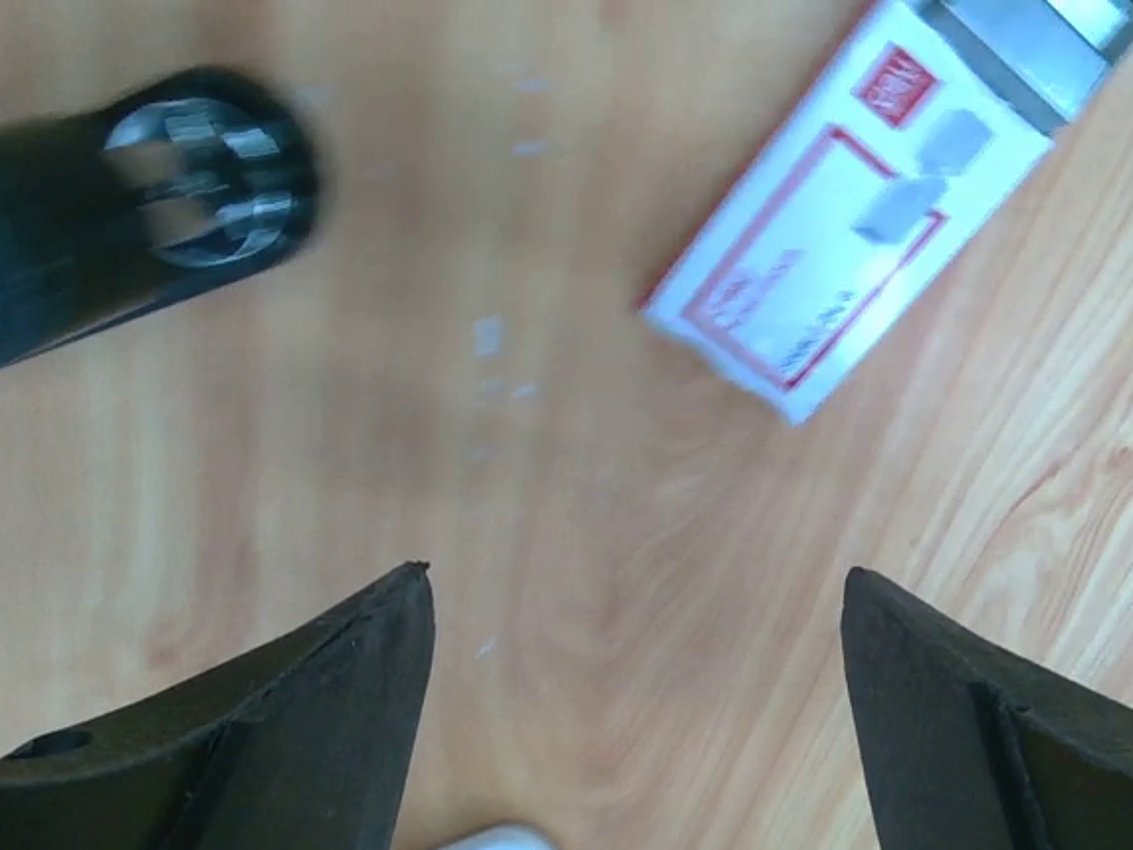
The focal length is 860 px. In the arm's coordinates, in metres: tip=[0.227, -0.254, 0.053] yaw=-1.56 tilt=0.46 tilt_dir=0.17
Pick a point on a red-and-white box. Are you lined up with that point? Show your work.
Red-and-white box: pixel (904, 149)
Where the gripper would land: (651, 475)
Error right in the image: about 0.043 m
Error up in the image: about 0.071 m
Image right, in the arm's axes = (cos(yaw), sin(yaw)) = (cos(-1.56), sin(-1.56)) = (0.011, -1.000)
Image up, in the arm's axes = (-sin(yaw), cos(yaw)) = (1.000, 0.011)
Move = error right * image right + error up * image up = 0.043 * (0.011, -1.000) + 0.071 * (1.000, 0.011) = (0.071, -0.042) m
Target = tip + move = (0.227, -0.254) + (0.071, -0.042) = (0.298, -0.296) m
Length of the move = sqrt(0.071^2 + (-0.042)^2) = 0.082 m
Lined up (within 0.02 m)? 0.082 >= 0.02, so no
